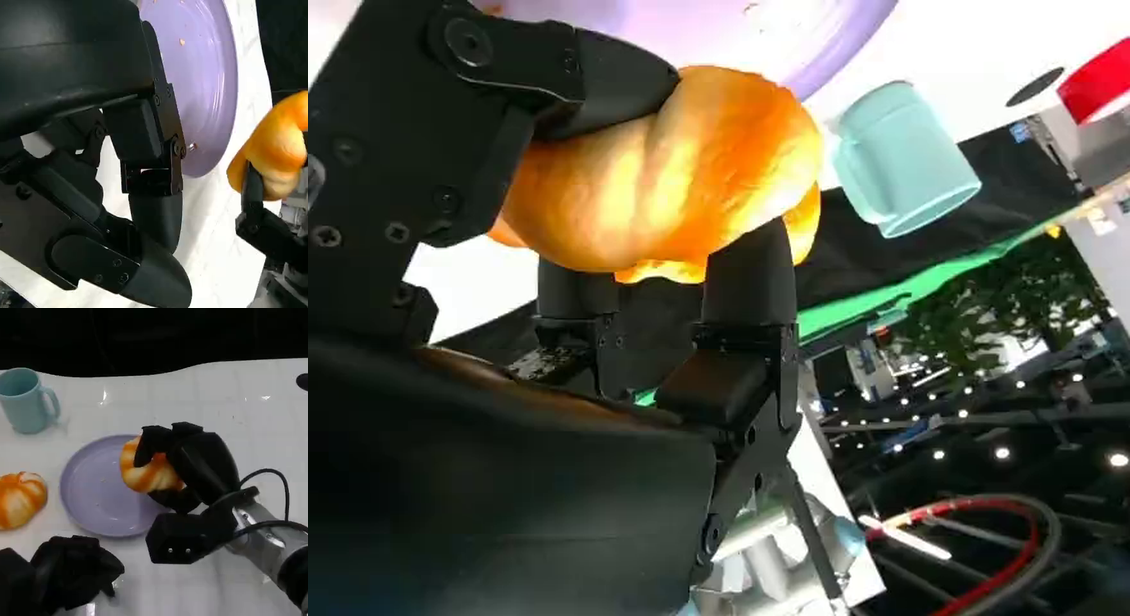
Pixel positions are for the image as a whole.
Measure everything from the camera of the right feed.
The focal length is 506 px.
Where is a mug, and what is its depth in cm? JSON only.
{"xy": [899, 155], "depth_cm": 35.4}
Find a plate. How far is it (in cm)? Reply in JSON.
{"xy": [733, 27], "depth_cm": 22.9}
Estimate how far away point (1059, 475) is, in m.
4.59
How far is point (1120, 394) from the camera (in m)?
4.28
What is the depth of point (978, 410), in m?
5.00
